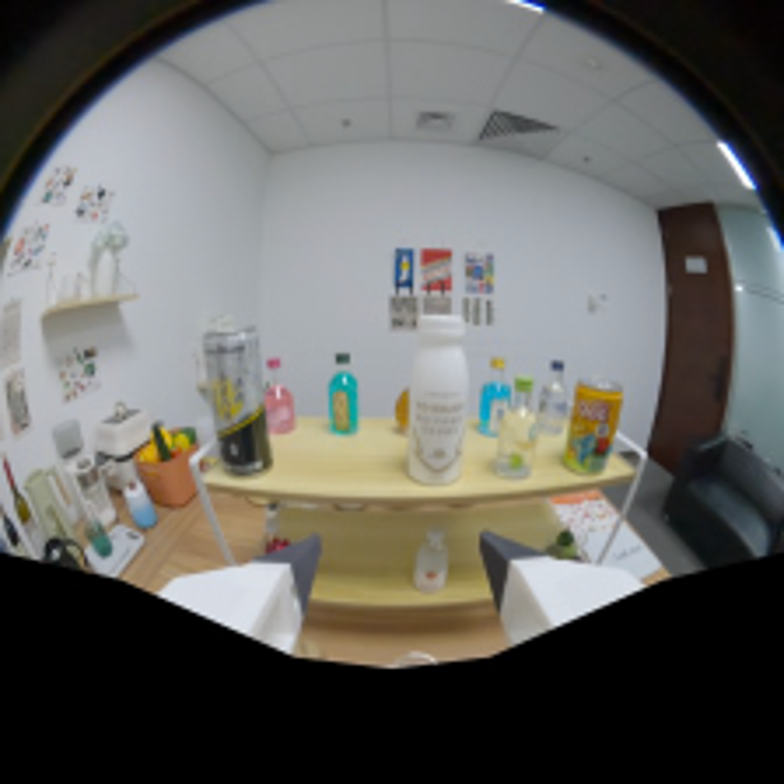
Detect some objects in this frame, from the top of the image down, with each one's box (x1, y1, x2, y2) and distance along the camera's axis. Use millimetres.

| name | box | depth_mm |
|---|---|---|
| white bottle | [410, 315, 469, 486] | 246 |
| black beverage can | [203, 326, 273, 476] | 239 |
| blue glass bottle | [329, 354, 360, 434] | 372 |
| pink glass bottle | [266, 357, 294, 434] | 374 |
| clear glass bottle | [480, 357, 511, 438] | 361 |
| clear glass bottle | [539, 360, 567, 434] | 359 |
| clear glass bottle | [497, 374, 539, 480] | 260 |
| yellow beverage can | [564, 378, 623, 472] | 244 |
| orange basket | [133, 444, 196, 508] | 625 |
| clear glass bottle | [413, 528, 448, 592] | 307 |

